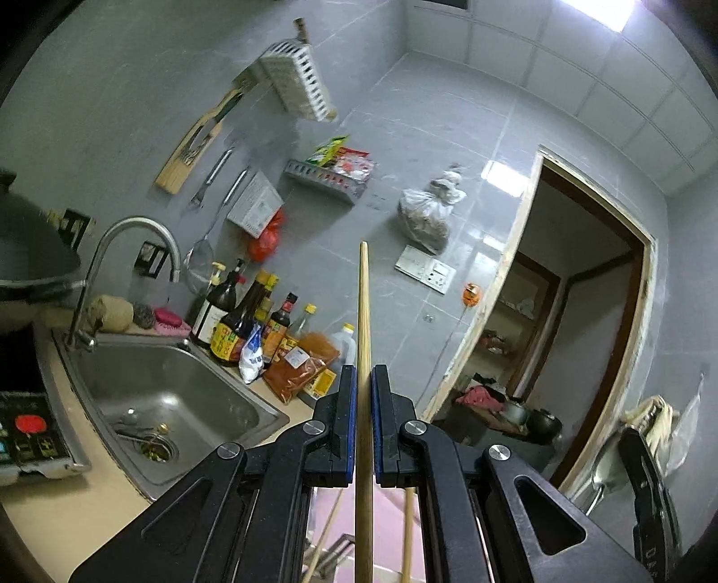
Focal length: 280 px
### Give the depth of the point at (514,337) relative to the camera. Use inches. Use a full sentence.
The point at (514,337) sits 78.5 in from the camera.

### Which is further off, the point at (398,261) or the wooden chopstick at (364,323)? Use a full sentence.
Between the point at (398,261) and the wooden chopstick at (364,323), the greater distance from the camera belongs to the point at (398,261).

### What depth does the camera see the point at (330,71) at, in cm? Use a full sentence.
Relative to the camera, the point at (330,71) sits at a depth of 67.8 cm.

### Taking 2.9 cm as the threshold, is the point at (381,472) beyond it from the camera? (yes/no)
Yes

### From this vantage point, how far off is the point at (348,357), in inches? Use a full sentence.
From the viewpoint of this photo, the point at (348,357) is 28.9 in away.

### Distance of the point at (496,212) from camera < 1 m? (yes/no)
Yes

